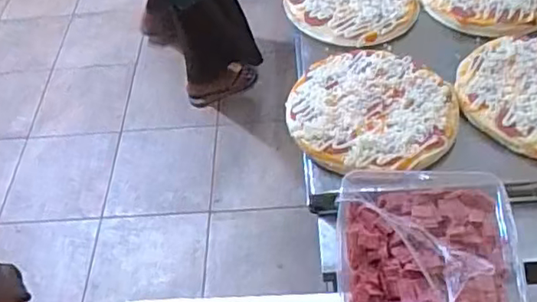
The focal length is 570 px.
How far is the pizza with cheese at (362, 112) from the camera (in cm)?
69.6
